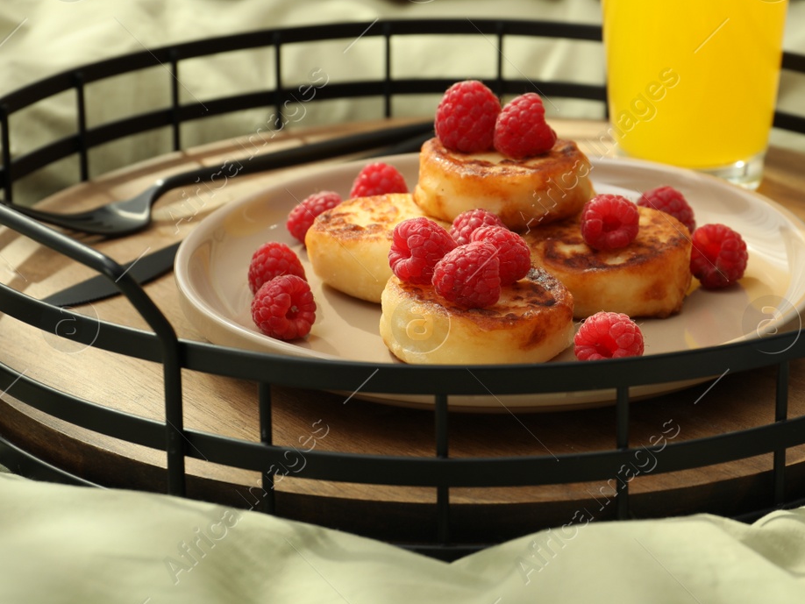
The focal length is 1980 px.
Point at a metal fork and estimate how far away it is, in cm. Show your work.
Position in the image: (257, 163)
Endpoints: (17, 209), (430, 125)
Size in pixels = sqrt((430 - 17)^2 + (209 - 125)^2) = 421 px
Physical size ≈ 16.3 cm
Depth = focal length * physical size / size in pixels = 1980 * 16.3 / 421 = 76.7 cm
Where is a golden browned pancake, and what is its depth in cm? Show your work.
Position in the image: (479, 329)
Endpoints: (382, 327), (572, 322)
Size in pixels = sqrt((572 - 382)^2 + (327 - 322)^2) = 190 px
Physical size ≈ 5.8 cm
Depth = focal length * physical size / size in pixels = 1980 * 5.8 / 190 = 60.4 cm
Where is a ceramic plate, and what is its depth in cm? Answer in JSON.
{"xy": [361, 322], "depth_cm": 64.8}
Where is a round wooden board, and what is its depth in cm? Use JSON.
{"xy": [544, 432], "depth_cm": 59.6}
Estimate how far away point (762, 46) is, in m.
0.800
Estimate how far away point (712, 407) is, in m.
0.614
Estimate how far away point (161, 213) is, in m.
0.755
